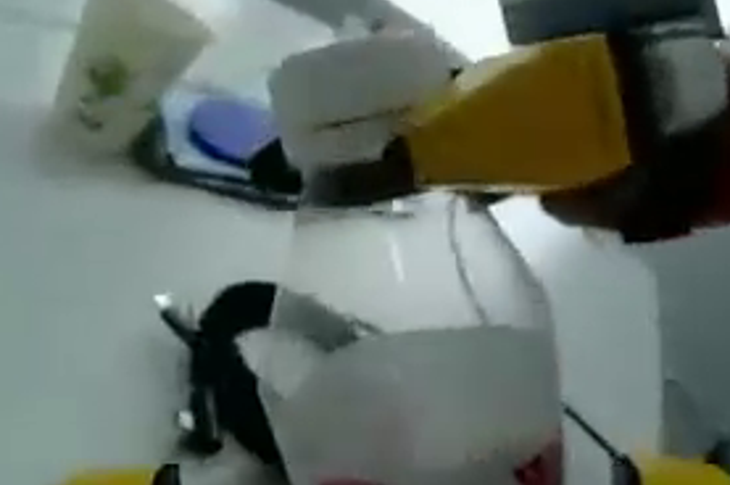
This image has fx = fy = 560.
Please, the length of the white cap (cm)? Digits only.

2.9

